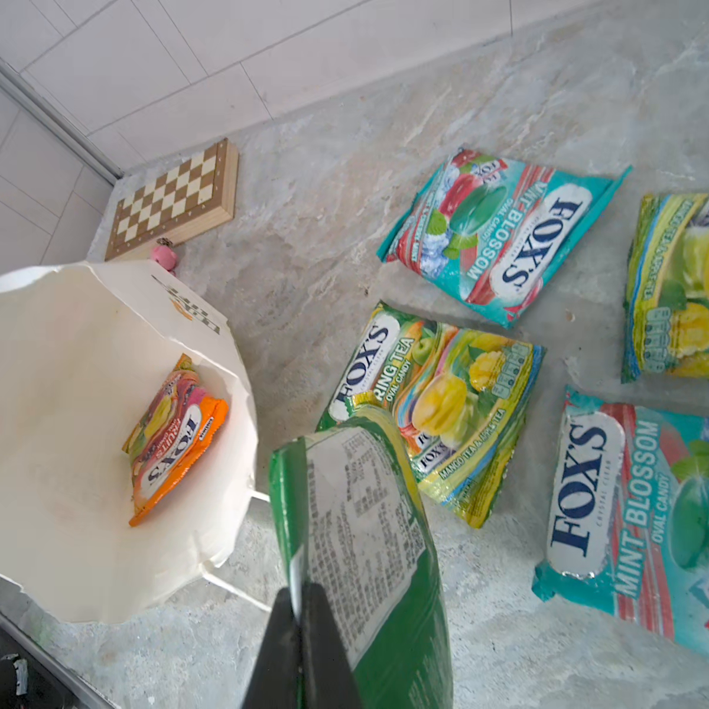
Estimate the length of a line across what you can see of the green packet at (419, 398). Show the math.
Physical size ~ 14.2 cm
Opposite edges: (347, 366), (516, 441)
Size in the image = sqrt((516 - 347)**2 + (441 - 366)**2) = 185 px
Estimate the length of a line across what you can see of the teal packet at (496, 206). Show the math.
Physical size ~ 13.7 cm
Opposite edges: (441, 167), (566, 257)
Size in the image = sqrt((566 - 441)**2 + (257 - 167)**2) = 154 px
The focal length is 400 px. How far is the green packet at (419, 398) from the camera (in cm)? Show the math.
Distance = focal length * physical size / size in the image = 400 * 14.2 / 185 = 30.7 cm
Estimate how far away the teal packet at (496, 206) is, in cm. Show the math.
Distance = focal length * physical size / size in the image = 400 * 13.7 / 154 = 35.6 cm
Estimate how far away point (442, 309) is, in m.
0.362
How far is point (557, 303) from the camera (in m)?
0.316
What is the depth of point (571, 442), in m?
0.259
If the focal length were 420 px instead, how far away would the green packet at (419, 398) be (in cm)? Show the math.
Distance = focal length * physical size / size in the image = 420 * 14.2 / 185 = 32.2 cm
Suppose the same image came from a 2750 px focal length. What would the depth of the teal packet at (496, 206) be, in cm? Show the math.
Distance = focal length * physical size / size in the image = 2750 * 13.7 / 154 = 244.6 cm
